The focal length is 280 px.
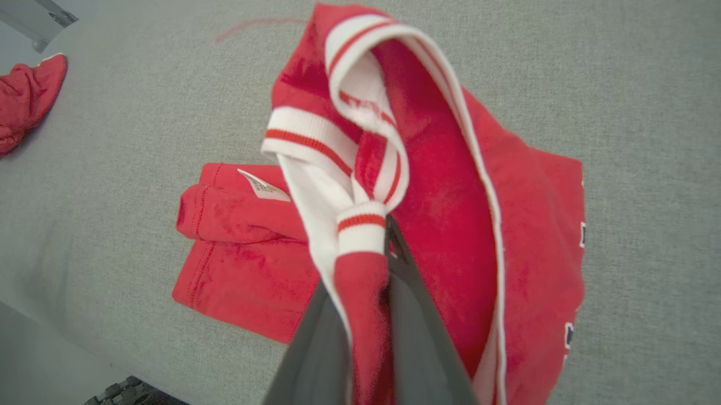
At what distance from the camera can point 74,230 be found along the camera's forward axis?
0.29 meters

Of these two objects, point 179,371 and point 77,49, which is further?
point 77,49

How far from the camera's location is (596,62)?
19.5cm

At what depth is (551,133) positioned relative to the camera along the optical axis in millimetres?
188

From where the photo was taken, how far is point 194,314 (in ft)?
0.75

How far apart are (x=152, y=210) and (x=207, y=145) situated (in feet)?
0.27

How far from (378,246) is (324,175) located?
2.9 cm

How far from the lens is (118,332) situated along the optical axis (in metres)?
0.26

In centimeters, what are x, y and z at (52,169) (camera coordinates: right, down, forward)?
(-38.7, -4.2, 33.2)

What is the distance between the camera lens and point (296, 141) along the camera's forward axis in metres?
0.09

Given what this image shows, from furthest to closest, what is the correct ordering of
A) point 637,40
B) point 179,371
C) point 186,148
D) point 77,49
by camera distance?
point 77,49, point 186,148, point 179,371, point 637,40

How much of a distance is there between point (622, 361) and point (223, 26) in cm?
45.3

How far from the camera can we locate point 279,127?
90mm

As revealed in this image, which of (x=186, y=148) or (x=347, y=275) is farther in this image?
(x=186, y=148)

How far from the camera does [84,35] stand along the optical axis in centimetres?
42.4

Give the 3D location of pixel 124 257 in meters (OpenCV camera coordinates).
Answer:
(-0.227, 0.054, 0.262)

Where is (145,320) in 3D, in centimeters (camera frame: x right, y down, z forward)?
(-19.4, 10.7, 24.6)

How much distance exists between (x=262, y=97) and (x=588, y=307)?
0.963 feet

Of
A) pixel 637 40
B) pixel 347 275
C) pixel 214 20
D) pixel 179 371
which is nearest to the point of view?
pixel 347 275

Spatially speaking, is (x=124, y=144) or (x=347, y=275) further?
(x=124, y=144)

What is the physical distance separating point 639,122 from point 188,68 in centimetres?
40.8

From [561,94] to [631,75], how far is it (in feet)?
0.16

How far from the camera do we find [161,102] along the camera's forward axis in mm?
298
